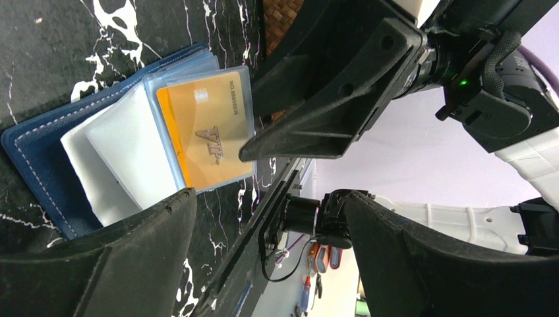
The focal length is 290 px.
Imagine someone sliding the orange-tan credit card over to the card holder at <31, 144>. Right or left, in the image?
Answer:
left
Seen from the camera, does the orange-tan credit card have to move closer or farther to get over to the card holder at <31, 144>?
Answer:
closer
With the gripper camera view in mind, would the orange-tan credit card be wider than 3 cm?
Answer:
yes
